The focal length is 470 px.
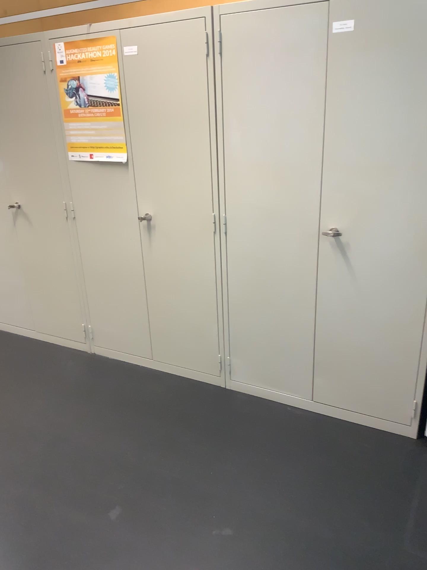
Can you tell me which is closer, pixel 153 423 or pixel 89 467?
pixel 89 467

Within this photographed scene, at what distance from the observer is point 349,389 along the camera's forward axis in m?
2.31

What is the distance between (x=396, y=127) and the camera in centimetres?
183

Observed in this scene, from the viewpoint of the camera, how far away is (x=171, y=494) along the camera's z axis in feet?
6.36

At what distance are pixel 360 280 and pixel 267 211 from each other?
1.73 feet

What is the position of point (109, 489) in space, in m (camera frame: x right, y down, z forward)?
(-0.43, 0.88, 1.97)

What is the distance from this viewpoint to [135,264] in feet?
8.87

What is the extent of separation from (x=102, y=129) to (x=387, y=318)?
67.4 inches

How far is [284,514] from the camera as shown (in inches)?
71.8

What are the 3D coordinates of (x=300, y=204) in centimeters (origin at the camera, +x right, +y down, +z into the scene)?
(39, -33, 213)

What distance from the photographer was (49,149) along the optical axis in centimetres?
272

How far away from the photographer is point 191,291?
101 inches

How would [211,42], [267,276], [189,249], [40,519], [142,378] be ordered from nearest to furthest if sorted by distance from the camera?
[40,519]
[211,42]
[267,276]
[189,249]
[142,378]

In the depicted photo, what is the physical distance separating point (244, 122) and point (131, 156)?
2.21 ft

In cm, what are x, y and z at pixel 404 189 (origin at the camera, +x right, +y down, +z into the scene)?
(76, -36, 189)

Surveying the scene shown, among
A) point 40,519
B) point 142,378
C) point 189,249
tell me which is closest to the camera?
point 40,519

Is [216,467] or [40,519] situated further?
[216,467]

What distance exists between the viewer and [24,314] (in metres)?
3.34

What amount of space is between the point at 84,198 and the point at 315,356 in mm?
1555

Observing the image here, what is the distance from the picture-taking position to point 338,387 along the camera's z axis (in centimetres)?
234

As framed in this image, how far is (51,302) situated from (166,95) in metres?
1.62

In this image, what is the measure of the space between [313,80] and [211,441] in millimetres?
1660

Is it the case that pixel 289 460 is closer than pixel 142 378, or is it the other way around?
pixel 289 460
